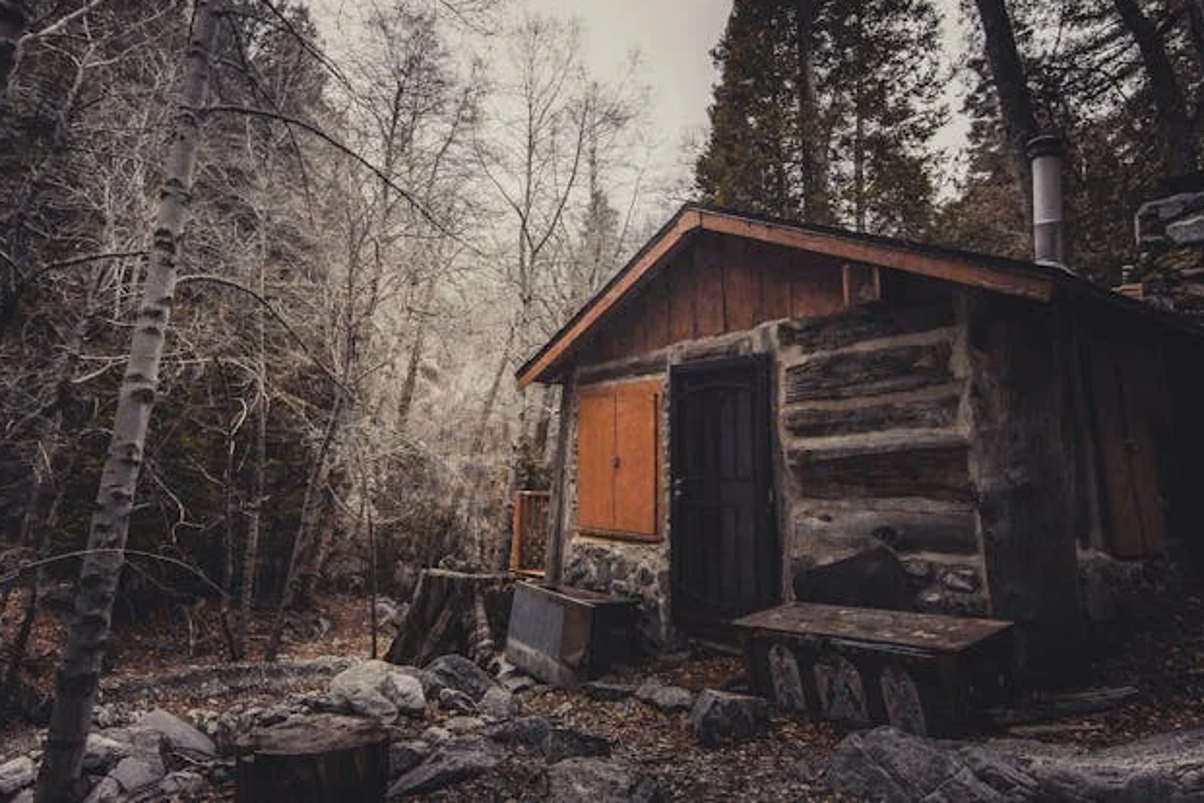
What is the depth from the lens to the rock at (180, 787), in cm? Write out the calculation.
Edges: (159, 791), (207, 780)
Physical size across the view ≈ 28.0 cm
Apparent size = √((207 - 159)² + (791 - 780)²) = 49 px
Focal length ≈ 700 px
Depth = focal length × physical size / apparent size = 700 × 28.0 / 49 = 400.0 cm
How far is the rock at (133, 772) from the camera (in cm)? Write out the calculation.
Edges: (116, 784), (161, 758)
Physical size across the view ≈ 29.9 cm
Apparent size = √((161 - 116)² + (784 - 758)²) = 52 px
Depth = focal length × physical size / apparent size = 700 × 29.9 / 52 = 402.5 cm
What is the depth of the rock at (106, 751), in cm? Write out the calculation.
Edges: (84, 749), (130, 749)
Physical size across the view ≈ 28.2 cm
Apparent size = 130 - 84 = 46 px
Depth = focal length × physical size / apparent size = 700 × 28.2 / 46 = 429.1 cm
